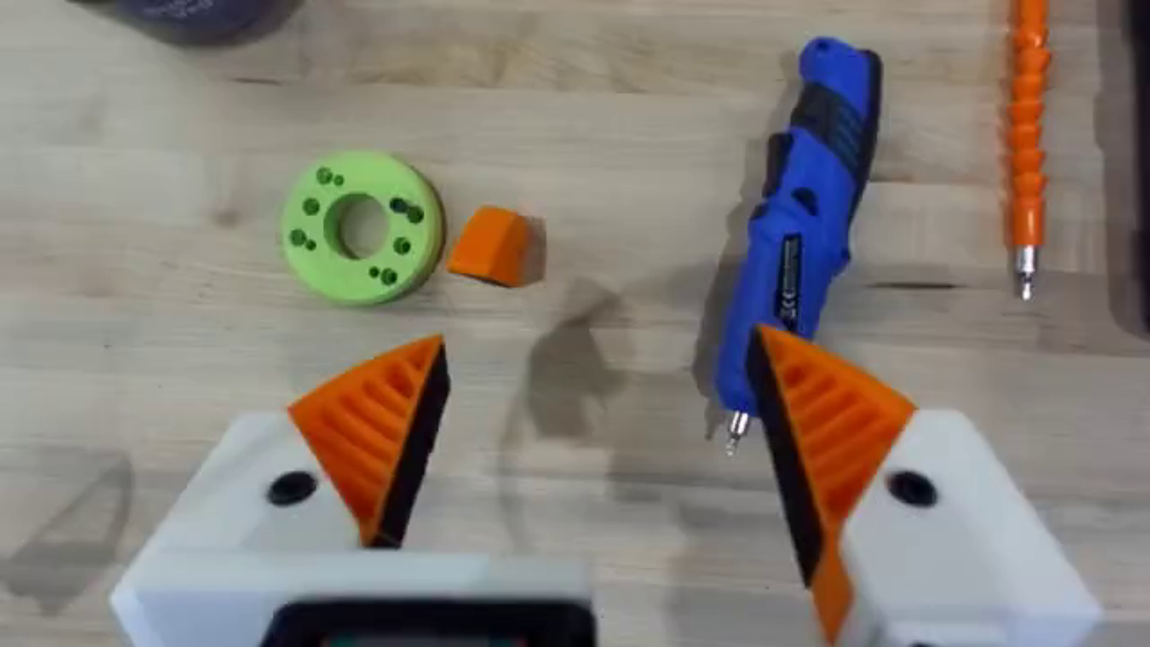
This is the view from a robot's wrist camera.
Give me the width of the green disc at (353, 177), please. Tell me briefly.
Side to side, the width of the green disc at (353, 177) is about 92mm.
